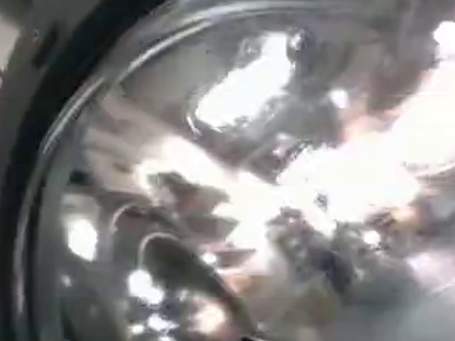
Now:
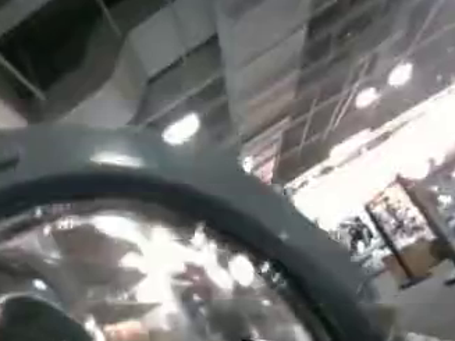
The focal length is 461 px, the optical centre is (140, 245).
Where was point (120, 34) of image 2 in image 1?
out of view
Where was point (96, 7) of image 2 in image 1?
out of view
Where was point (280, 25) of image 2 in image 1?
out of view
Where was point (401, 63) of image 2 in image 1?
out of view
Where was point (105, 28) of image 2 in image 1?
out of view
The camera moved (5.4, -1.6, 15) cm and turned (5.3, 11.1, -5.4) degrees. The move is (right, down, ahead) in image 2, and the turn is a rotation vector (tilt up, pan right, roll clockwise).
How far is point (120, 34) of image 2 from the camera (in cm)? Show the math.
Match in image 1: out of view, so can't triangulate
Depth ≈ 525.8 cm
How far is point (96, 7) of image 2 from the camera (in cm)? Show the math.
Match in image 1: out of view, so can't triangulate
Depth ≈ 504.4 cm
